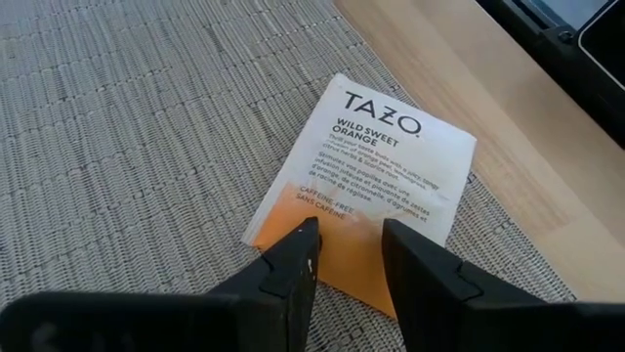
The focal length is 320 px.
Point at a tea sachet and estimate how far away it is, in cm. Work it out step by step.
Location: (375, 167)
Opposite edges: (289, 154), (447, 234)
Span in the image = √((447 − 289)² + (234 − 154)²) = 177 px
Actual span ≈ 6.0 cm
Distance = focal length × actual span ÷ span in the image = 320 × 6.0 ÷ 177 = 10.8 cm
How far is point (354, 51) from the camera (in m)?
0.15
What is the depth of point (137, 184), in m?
0.11
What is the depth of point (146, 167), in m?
0.11
